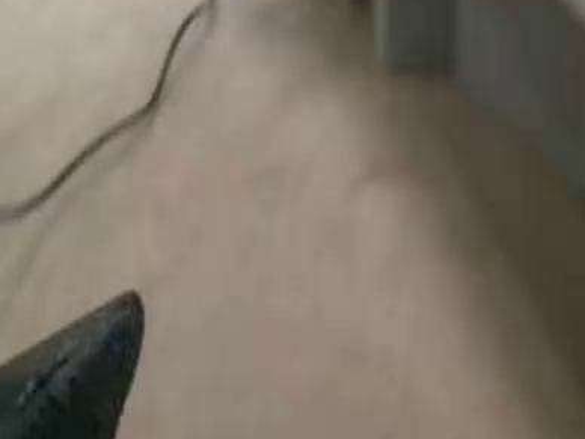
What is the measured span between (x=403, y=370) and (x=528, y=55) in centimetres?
30.6

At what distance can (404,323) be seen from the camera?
601 millimetres

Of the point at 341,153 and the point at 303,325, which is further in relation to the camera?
the point at 341,153

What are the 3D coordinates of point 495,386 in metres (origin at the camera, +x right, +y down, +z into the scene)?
(0.158, 0.097, 0.553)

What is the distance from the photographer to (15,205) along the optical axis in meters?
0.719

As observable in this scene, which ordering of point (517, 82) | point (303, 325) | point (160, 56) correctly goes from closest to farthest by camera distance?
point (303, 325) < point (517, 82) < point (160, 56)

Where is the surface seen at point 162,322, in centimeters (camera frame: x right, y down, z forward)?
(-10.3, 6.3, 61.5)

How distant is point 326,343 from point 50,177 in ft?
1.034

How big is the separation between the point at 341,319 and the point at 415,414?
9.7 cm

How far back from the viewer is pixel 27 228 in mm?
696

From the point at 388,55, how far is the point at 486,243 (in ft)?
0.801

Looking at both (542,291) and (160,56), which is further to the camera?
(160,56)

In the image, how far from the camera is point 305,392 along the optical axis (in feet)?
1.834

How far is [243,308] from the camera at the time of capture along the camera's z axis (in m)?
0.622

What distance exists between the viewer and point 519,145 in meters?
0.764

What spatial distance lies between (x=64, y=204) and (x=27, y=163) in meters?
0.070

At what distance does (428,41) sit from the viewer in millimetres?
821

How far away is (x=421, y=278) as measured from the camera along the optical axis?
2.087 feet

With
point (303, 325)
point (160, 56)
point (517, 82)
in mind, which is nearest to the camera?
point (303, 325)

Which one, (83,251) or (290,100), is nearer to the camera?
(83,251)

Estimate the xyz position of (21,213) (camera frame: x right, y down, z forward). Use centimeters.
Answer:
(-24.1, -0.2, 71.2)

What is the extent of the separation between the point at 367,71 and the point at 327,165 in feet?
0.506

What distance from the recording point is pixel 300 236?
0.678m
